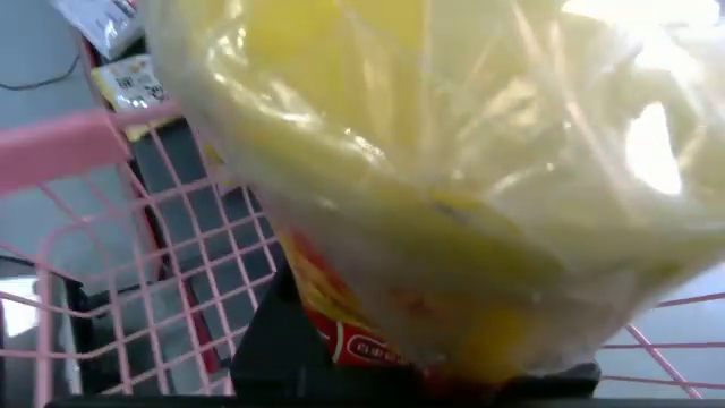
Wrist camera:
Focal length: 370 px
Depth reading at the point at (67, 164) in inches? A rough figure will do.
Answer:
~7 inches.
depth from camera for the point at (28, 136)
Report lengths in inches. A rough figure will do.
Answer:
~7 inches.
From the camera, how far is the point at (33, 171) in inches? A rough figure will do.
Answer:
~7 inches.
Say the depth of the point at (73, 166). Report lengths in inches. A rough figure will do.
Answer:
~7 inches.
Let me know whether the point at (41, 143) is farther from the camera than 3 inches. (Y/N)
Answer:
Y.
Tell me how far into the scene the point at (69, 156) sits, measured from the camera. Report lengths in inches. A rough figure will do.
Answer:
~7 inches.
